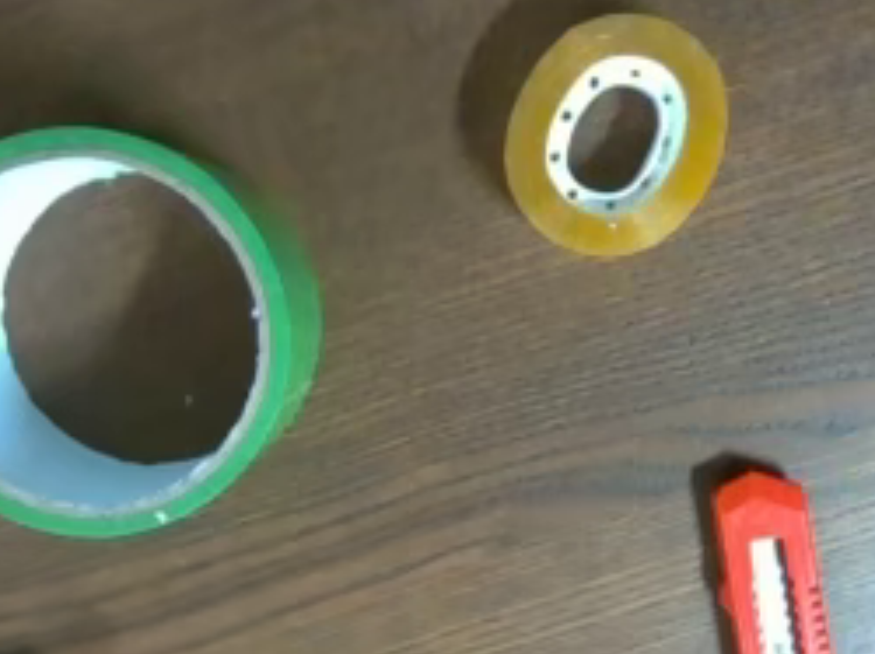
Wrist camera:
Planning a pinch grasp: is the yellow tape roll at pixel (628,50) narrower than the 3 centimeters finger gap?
no

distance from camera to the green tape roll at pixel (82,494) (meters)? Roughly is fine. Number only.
0.26

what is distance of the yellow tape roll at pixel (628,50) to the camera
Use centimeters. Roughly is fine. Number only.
27

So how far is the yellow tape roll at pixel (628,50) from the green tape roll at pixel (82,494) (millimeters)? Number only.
164

